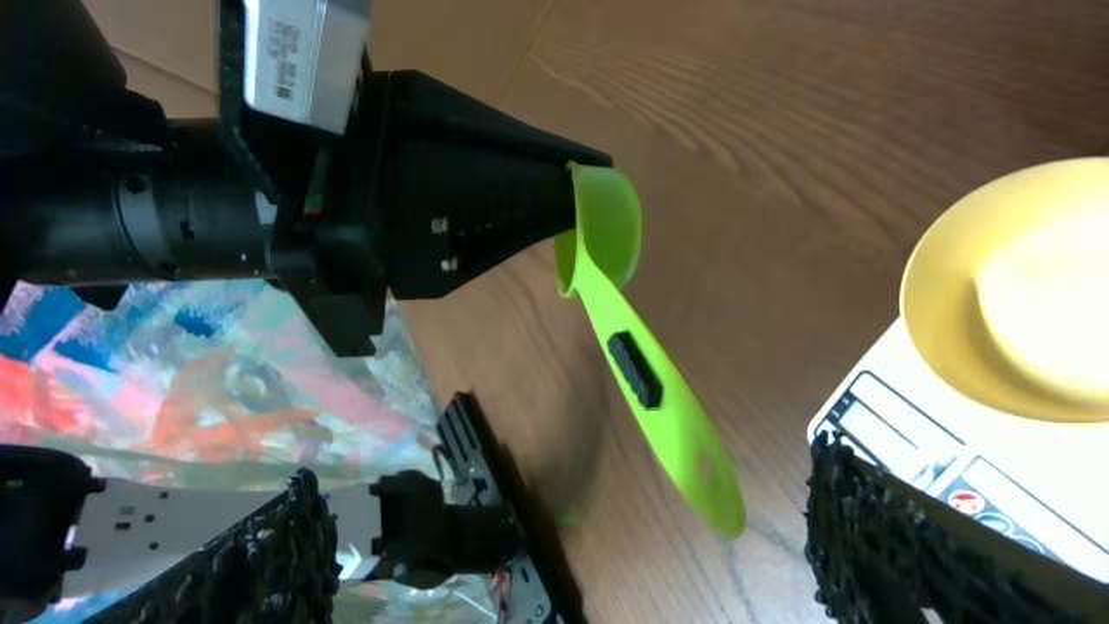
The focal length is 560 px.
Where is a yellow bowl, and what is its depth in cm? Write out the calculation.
Pixel: (1045, 205)
Opposite edges: (1005, 177), (1005, 411)
Span in pixels = 411 − 177 = 234 px
Real span ≈ 11.0 cm
Distance from the camera = focal length × real span / span in pixels = 560 × 11.0 / 234 = 26.3 cm
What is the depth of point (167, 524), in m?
0.381
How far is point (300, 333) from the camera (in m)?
0.995
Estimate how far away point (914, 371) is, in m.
0.325
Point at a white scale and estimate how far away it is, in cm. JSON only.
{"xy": [1014, 468], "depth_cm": 27.9}
